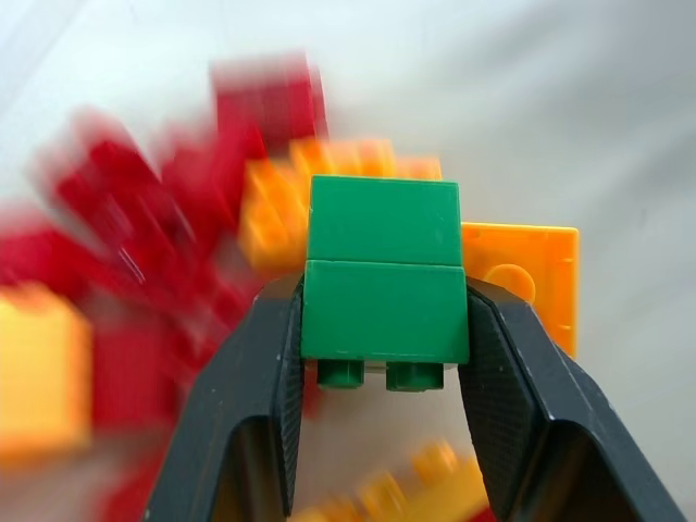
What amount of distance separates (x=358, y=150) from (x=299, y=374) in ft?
0.259

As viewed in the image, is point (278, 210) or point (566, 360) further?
point (278, 210)

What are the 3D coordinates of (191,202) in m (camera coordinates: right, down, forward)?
(-0.049, -0.019, 0.135)

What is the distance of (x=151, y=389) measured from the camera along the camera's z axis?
11.9 centimetres

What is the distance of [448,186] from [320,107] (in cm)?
8.7

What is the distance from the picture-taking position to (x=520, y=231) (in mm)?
111

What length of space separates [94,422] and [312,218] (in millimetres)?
86

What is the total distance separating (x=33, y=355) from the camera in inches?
4.45

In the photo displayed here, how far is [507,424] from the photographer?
0.209 feet

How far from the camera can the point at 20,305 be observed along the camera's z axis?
0.123m

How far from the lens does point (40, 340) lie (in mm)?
116

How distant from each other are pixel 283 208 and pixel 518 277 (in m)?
0.068

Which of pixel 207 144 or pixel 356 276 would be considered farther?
pixel 207 144

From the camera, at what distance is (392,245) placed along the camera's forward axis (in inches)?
3.38

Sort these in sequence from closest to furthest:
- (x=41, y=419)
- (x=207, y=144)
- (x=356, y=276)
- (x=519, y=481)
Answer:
(x=519, y=481)
(x=356, y=276)
(x=41, y=419)
(x=207, y=144)

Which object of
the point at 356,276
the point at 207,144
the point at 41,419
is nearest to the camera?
the point at 356,276

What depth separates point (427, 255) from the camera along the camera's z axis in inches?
3.34

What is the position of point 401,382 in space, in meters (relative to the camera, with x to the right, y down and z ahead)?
(0.010, 0.023, 0.080)

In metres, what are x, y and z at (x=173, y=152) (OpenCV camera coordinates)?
(-0.059, -0.037, 0.144)

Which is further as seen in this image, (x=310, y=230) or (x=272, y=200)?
(x=272, y=200)

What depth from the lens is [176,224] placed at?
0.136 m

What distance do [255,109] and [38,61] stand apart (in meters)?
0.145
